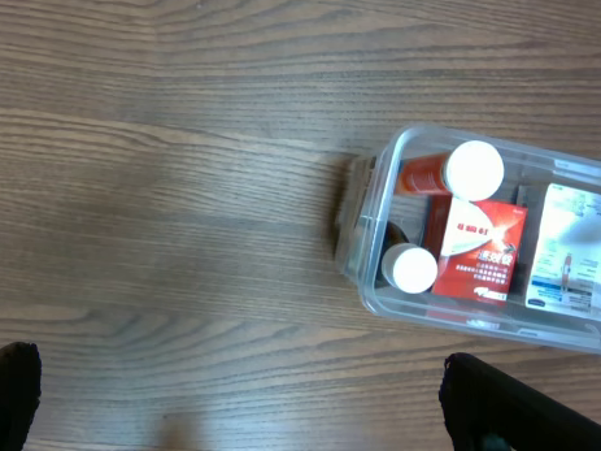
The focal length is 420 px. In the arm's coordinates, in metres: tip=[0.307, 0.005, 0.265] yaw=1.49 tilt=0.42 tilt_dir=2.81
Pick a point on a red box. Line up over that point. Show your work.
Red box: at (475, 229)
Going straight down, the gripper lands at: (203, 239)
Offset right in the picture ≈ 0.225 m
Offset up in the picture ≈ 0.013 m
Picture right, in the arm's axes = (cos(yaw), sin(yaw)) = (cos(1.49), sin(1.49)) = (0.081, 0.997)
Picture up, in the arm's axes = (-sin(yaw), cos(yaw)) = (-0.997, 0.081)
Move = offset right · picture right + offset up · picture up = 0.225 · (0.081, 0.997) + 0.013 · (-0.997, 0.081) = (0.005, 0.225) m
Goal = tip + move = (0.307, 0.005) + (0.005, 0.225) = (0.312, 0.230) m
Length of the move = √(0.005² + 0.225²) = 0.225 m
Lined up before the move (within 0.02 m)? 0.225 ≥ 0.02, so no
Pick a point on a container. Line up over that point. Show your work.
Container: at (584, 338)
Going straight down, the gripper lands at: (203, 239)
Offset right in the picture ≈ 0.307 m
Offset up in the picture ≈ -0.073 m
Picture right, in the arm's axes = (cos(yaw), sin(yaw)) = (cos(1.49), sin(1.49)) = (0.081, 0.997)
Picture up, in the arm's axes = (-sin(yaw), cos(yaw)) = (-0.997, 0.081)
Move = offset right · picture right + offset up · picture up = 0.307 · (0.081, 0.997) + (-0.073) · (-0.997, 0.081) = (0.098, 0.300) m
Goal = tip + move = (0.307, 0.005) + (0.098, 0.300) = (0.405, 0.305) m
Length of the move = √(0.098² + 0.300²) = 0.316 m
Lined up before the move (within 0.02 m)? 0.316 ≥ 0.02, so no
